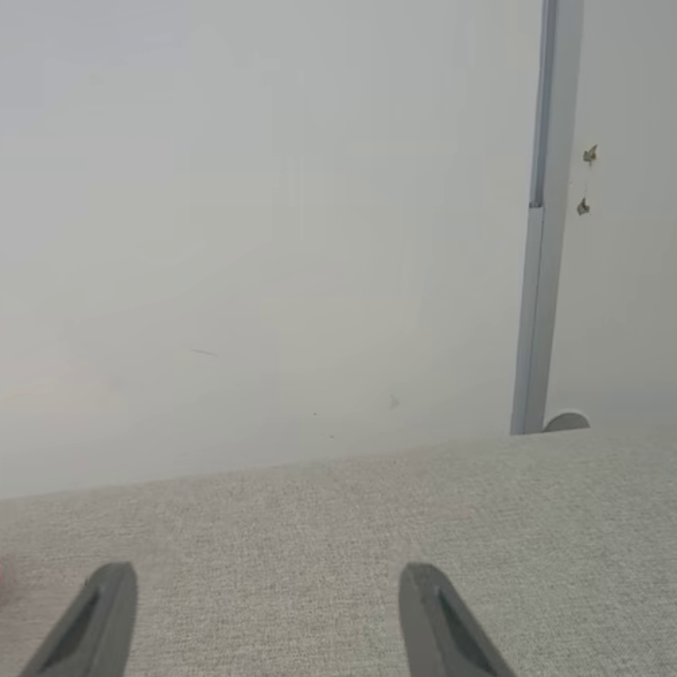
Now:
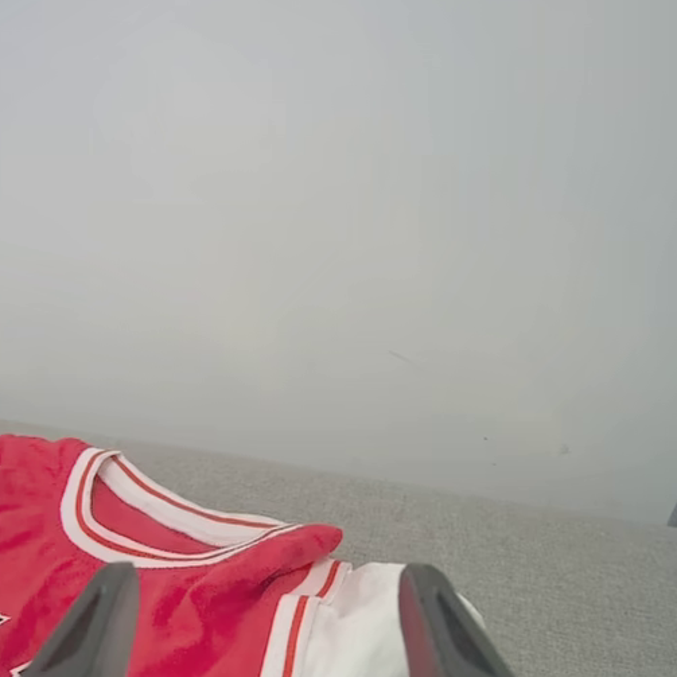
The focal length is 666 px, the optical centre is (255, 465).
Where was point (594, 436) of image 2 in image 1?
[418, 382]
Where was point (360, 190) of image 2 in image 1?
[113, 185]
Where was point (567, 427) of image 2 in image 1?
[390, 380]
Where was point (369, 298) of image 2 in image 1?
[157, 297]
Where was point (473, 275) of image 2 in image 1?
[253, 248]
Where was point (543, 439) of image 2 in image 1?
[372, 399]
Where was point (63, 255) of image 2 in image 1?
out of view
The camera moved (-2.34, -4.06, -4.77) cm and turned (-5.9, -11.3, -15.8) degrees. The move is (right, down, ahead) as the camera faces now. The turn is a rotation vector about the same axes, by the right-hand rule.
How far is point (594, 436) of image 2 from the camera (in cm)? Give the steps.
Same point in image 1: (418, 382)
Lens distortion: small
Without the rotation = (418, 382) rotated by (5.9, 11.3, 15.8) degrees = (597, 374)
Shift in y = 374 - 436 = -62 px
Pixels from centre = 374 - 465 = -91 px
Depth = (focal length * move down - pixels from centre * move ahead) / shift = (666 * (-4.06) - (-91) * (-4.77)) / (-62) = (-2703.96 - 434.07) / (-62) = -3138.03 / (-62) = 50.6 cm
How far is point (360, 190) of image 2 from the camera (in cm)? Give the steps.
Same point in image 1: (113, 185)
Lens distortion: small
Without the rotation = (113, 185) rotated by (5.9, 11.3, 15.8) degrees = (335, 93)
Shift in y = 93 - 190 = -97 px
Pixels from centre = 93 - 465 = -372 px
Depth = (focal length * move down - pixels from centre * move ahead) / shift = (666 * (-4.06) - (-372) * (-4.77)) / (-97) = (-2703.96 - 1774.44) / (-97) = -4478.4 / (-97) = 46.2 cm
